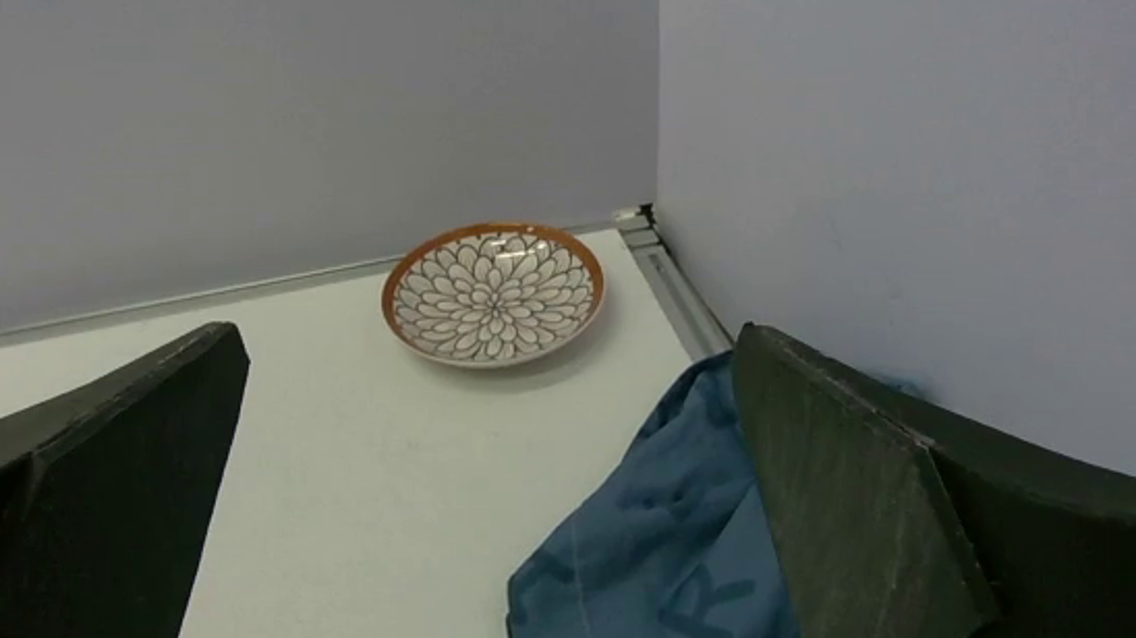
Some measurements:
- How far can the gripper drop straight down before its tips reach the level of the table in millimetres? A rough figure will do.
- The drop is 390 mm.
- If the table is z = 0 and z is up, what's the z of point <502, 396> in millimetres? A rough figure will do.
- It's 0 mm up.
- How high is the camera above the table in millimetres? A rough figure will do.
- The camera is at 488 mm.
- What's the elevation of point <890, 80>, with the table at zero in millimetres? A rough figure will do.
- It's 284 mm up.
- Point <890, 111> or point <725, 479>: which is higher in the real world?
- It's point <890, 111>.
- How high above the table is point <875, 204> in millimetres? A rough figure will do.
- Its height is 207 mm.
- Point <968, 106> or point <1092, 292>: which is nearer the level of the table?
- It's point <1092, 292>.
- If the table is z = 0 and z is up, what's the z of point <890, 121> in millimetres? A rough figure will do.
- Its height is 261 mm.
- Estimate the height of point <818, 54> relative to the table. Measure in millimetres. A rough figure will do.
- Its height is 274 mm.
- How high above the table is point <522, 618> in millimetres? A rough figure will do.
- It's 0 mm up.
